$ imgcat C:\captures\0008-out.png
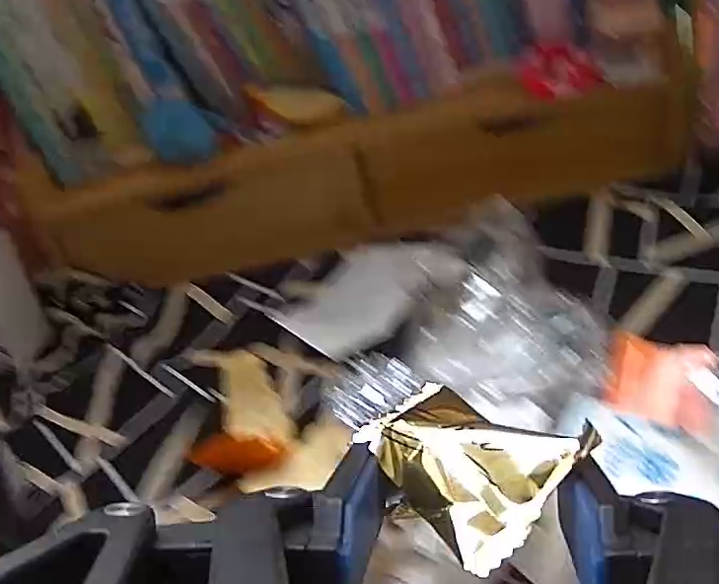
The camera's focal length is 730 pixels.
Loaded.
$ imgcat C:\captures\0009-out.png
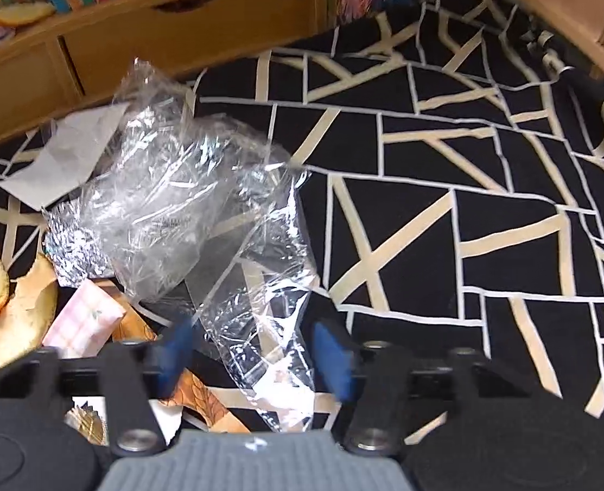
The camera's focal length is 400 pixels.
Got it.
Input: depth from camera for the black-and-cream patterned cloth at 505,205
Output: ~9.0in
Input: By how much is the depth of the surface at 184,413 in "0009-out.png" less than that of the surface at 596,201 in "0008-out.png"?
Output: 13.3in
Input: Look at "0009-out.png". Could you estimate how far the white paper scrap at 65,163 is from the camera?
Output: ~10.0in
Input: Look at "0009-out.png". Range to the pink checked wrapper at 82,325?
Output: ~6.4in
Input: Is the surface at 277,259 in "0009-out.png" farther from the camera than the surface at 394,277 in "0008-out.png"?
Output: No
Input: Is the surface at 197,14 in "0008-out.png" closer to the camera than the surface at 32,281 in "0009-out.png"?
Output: No
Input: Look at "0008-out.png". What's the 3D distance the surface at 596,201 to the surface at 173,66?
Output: ~13.1in
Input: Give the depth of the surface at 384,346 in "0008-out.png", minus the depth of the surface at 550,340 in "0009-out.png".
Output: 10.6in
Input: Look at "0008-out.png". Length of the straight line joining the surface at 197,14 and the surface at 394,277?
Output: ~9.7in
